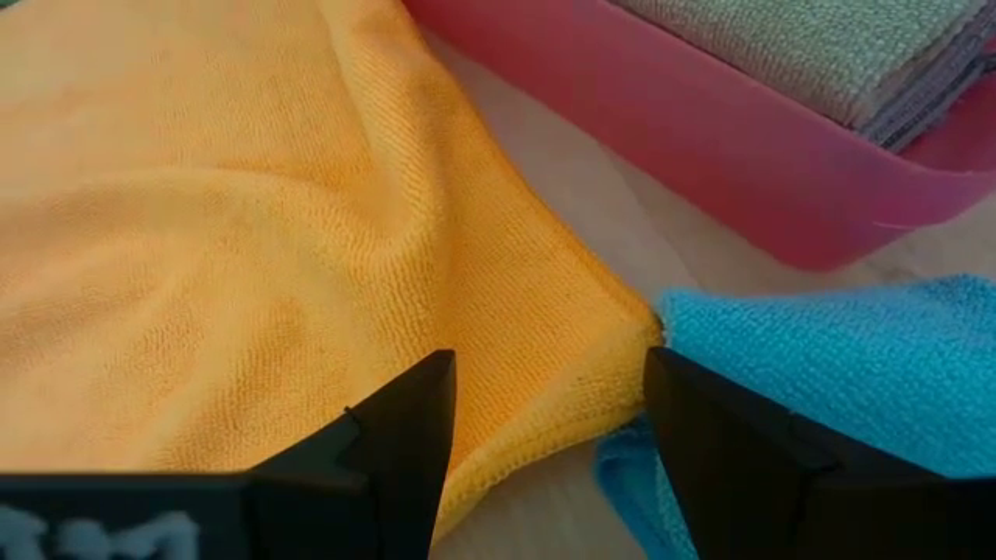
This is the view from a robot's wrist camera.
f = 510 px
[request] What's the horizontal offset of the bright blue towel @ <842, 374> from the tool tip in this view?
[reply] 0.063 m right
